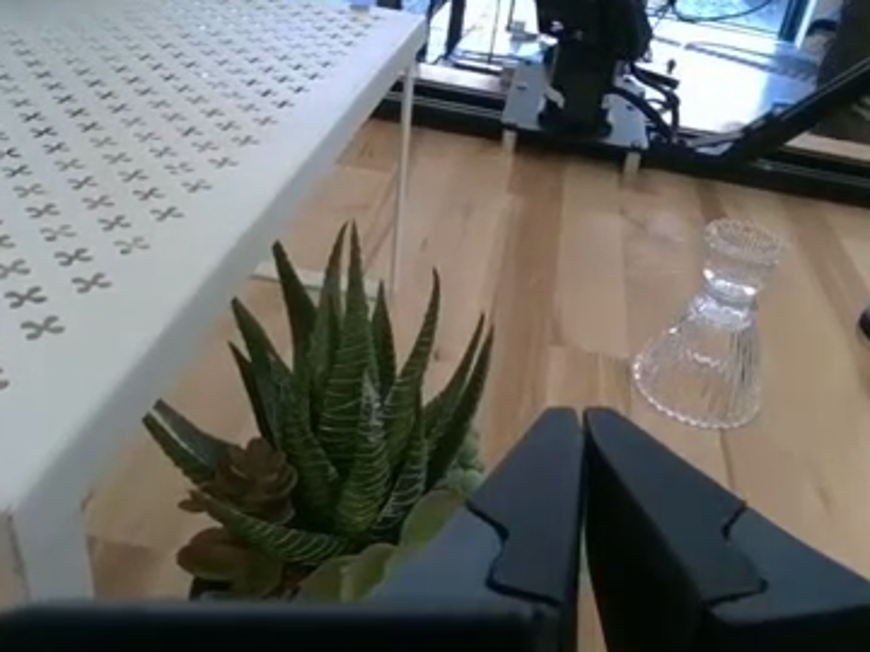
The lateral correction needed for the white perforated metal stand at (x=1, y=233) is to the left.
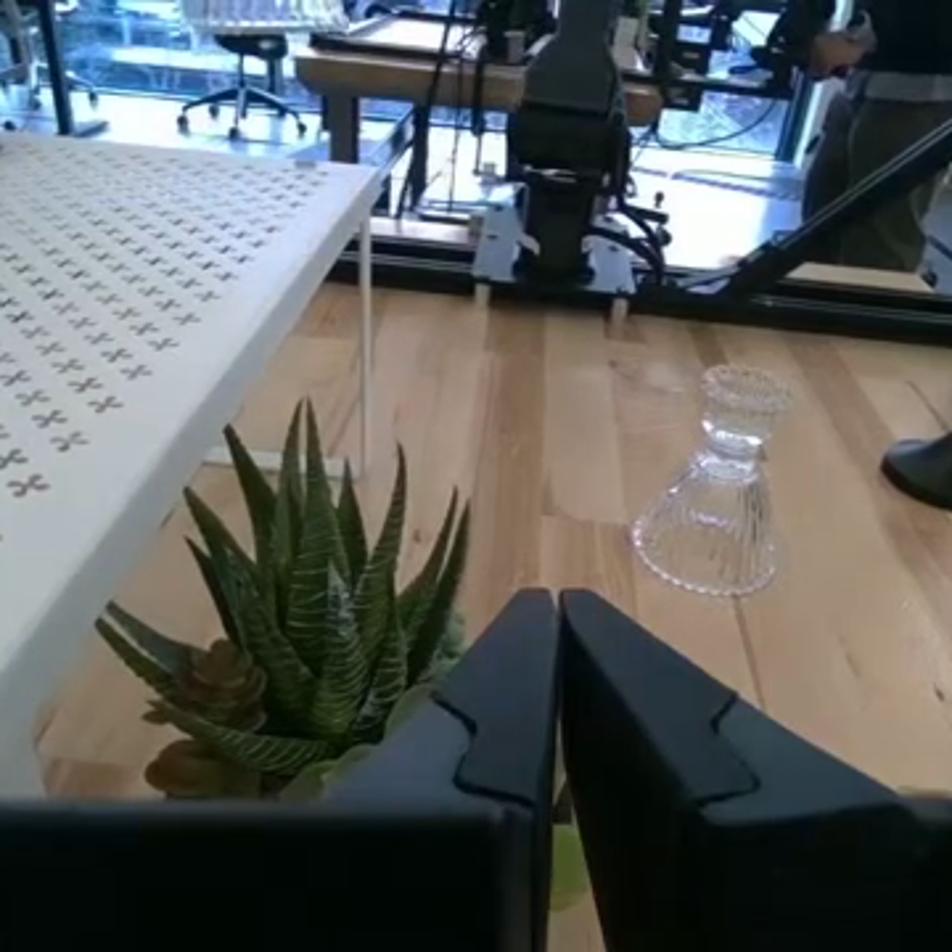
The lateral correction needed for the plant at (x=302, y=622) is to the left.
